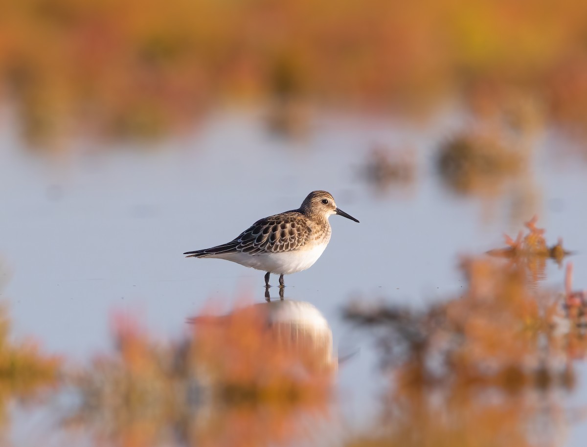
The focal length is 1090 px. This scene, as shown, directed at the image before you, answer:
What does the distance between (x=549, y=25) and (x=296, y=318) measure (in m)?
38.3

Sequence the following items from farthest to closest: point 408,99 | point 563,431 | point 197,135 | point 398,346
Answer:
point 408,99 → point 197,135 → point 398,346 → point 563,431

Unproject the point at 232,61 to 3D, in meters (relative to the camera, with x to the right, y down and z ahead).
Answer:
(-2.12, -5.63, 37.88)

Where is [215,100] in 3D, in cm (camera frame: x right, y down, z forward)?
(-255, -403, 3550)

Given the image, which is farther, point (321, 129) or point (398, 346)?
point (321, 129)

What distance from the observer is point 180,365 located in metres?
7.15

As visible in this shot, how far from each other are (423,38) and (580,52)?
18.7ft

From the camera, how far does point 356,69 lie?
3856 cm

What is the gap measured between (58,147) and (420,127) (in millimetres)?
9185

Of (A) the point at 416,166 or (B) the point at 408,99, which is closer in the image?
(A) the point at 416,166

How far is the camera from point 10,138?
25750 mm

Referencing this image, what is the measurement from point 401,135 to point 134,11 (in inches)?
750

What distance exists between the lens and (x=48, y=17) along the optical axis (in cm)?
4294

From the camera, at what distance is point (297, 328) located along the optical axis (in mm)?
9172

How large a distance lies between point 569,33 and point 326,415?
4045cm

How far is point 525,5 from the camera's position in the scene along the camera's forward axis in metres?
46.8

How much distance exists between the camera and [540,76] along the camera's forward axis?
117 ft

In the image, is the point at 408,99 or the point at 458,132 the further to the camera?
the point at 408,99

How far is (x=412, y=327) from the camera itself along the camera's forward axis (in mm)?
7531

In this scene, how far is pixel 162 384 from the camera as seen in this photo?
275 inches

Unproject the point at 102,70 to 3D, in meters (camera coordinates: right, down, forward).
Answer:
(-6.66, -5.33, 37.94)

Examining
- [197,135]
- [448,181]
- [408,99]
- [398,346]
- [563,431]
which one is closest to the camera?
[563,431]

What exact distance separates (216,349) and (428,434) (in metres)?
1.52
